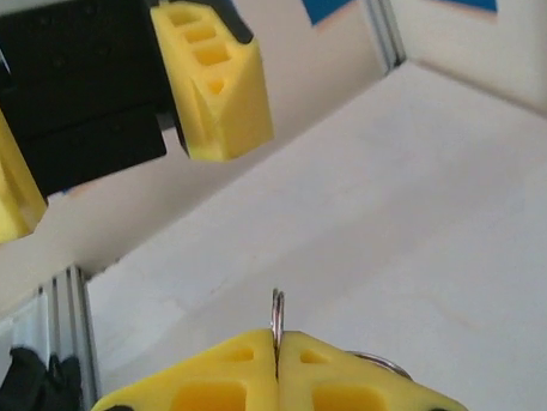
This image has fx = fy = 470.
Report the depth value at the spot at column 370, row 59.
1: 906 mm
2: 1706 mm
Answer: 1: 906 mm
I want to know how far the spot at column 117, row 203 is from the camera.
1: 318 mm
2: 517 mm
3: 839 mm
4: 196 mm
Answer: 3: 839 mm
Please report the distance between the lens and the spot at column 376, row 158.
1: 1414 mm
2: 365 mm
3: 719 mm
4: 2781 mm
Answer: 3: 719 mm
